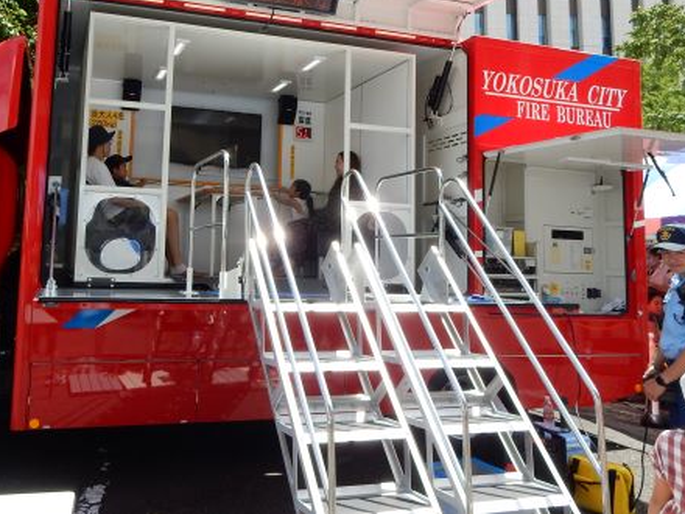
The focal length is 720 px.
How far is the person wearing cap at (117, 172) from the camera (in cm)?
653.5
